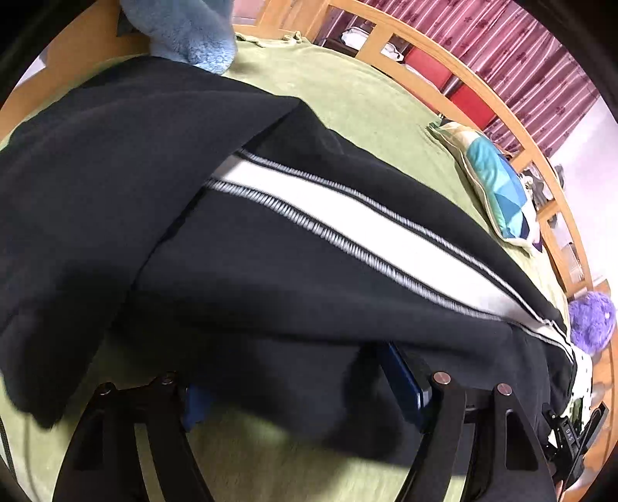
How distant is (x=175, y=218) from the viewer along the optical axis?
91 mm

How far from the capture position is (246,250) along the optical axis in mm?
100

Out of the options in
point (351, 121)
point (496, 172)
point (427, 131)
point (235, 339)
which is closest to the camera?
point (235, 339)

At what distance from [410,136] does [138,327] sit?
42.1 cm

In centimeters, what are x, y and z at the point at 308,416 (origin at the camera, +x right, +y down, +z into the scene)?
(0.2, 6.2, 8.7)

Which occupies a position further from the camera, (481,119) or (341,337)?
(481,119)

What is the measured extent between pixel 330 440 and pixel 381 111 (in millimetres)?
451

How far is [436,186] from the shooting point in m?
0.26

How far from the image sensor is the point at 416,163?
266 mm

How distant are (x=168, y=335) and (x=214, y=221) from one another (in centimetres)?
5.4

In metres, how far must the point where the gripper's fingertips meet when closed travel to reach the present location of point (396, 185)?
0.10

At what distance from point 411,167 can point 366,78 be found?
1.339 feet

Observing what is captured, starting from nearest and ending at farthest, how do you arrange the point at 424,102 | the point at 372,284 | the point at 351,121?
1. the point at 372,284
2. the point at 351,121
3. the point at 424,102

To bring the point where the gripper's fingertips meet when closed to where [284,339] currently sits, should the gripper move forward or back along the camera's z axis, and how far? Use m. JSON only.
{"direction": "back", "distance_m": 0.033}

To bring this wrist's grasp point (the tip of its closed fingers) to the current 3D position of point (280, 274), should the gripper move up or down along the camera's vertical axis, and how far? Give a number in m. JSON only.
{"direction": "up", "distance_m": 0.032}

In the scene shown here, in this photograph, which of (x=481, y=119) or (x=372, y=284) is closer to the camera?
(x=372, y=284)

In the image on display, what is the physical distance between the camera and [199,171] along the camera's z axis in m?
0.10

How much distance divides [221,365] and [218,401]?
0.63 inches

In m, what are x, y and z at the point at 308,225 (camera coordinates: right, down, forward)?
(0.002, -0.022, 0.119)

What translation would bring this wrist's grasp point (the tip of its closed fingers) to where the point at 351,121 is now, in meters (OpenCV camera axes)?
(0.058, -0.214, 0.116)

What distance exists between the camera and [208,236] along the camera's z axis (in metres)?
0.10

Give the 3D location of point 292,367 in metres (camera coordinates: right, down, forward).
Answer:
(-0.005, 0.041, 0.093)

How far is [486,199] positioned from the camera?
0.32 metres

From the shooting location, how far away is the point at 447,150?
1.343 ft

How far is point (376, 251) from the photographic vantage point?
12.5cm

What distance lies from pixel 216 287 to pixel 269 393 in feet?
0.15
